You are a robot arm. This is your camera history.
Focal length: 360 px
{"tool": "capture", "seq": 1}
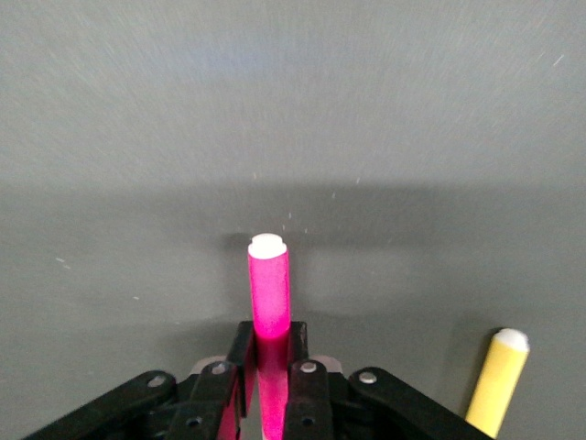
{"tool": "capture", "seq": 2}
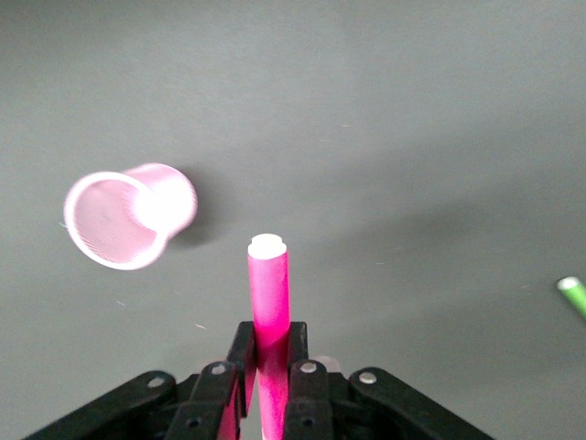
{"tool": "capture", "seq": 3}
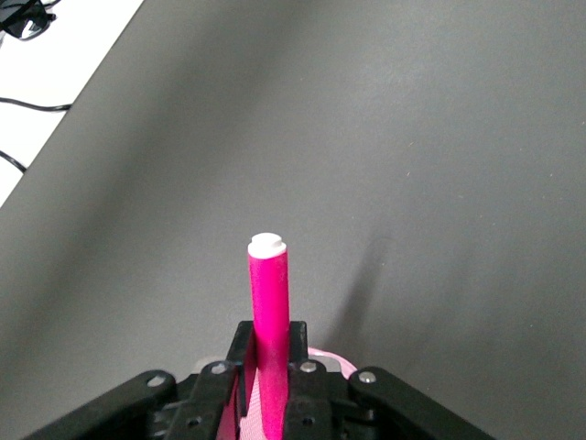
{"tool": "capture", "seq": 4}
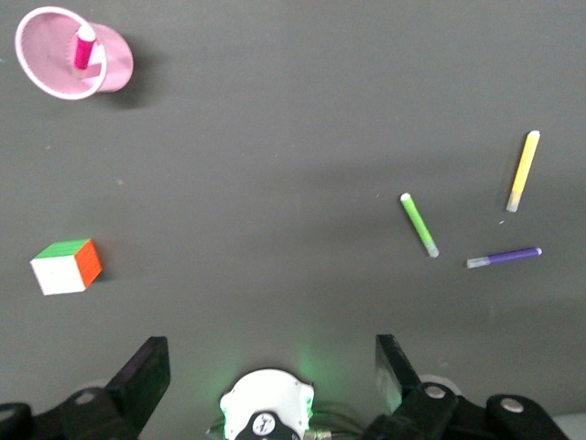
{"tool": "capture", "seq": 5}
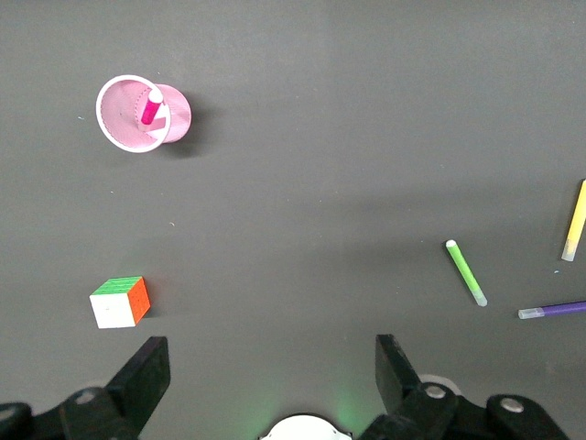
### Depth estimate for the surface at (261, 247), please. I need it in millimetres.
Depth: 574 mm.

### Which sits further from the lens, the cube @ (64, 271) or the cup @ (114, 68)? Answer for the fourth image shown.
Probably the cube.

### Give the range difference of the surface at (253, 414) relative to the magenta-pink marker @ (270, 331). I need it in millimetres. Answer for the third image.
It's 65 mm farther away.

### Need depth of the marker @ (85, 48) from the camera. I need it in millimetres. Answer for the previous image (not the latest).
379 mm from the camera.

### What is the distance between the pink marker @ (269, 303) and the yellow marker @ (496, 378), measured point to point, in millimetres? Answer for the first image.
128 mm or so.

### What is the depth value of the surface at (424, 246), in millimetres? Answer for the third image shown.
About 270 mm from the camera.

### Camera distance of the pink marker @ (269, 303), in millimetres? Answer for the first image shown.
Around 137 mm.

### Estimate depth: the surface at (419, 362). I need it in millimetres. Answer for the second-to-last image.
Around 717 mm.

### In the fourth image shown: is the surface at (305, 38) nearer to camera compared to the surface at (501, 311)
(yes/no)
yes

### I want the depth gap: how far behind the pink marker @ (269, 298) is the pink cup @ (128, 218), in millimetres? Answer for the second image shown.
Approximately 265 mm.

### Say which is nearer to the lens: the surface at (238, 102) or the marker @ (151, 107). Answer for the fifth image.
The marker @ (151, 107), by the look of it.

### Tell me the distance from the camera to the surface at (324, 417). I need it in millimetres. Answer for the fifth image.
It's roughly 676 mm from the lens.

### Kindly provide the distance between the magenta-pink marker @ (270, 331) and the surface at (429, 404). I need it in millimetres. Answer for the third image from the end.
About 65 mm.

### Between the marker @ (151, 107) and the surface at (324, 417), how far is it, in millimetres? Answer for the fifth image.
That's roughly 613 mm.

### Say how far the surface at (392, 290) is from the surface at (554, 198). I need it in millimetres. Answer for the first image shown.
I'd say 90 mm.

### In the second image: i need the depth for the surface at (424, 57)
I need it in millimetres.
It's 349 mm away.

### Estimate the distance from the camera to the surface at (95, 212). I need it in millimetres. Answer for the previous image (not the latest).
About 546 mm.

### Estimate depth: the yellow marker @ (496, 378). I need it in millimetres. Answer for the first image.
Estimated at 178 mm.

